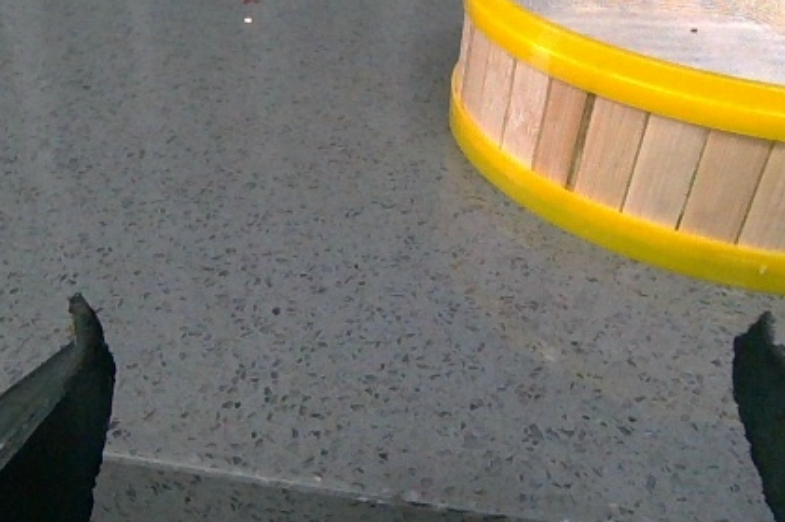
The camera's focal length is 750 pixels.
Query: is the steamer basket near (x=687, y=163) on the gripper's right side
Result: Yes
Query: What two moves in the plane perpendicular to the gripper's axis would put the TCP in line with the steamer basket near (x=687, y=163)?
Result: Right by 9.4cm and down by 3.4cm
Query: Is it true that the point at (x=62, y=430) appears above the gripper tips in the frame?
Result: No
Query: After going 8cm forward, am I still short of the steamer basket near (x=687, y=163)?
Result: Yes
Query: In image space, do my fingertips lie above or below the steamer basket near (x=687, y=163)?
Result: Below
